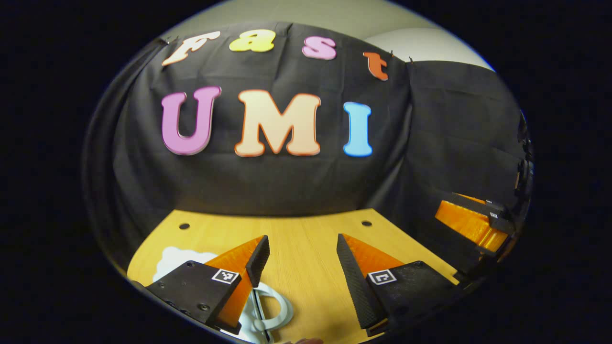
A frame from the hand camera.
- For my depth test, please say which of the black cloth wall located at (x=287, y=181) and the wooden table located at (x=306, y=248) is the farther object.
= black cloth wall
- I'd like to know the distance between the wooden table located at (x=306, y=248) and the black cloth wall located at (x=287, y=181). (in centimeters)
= 33.2
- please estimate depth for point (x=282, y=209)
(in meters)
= 0.720
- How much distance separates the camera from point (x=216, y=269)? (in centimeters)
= 6.4
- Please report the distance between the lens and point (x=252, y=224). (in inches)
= 25.0
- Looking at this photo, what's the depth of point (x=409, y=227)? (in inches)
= 32.0
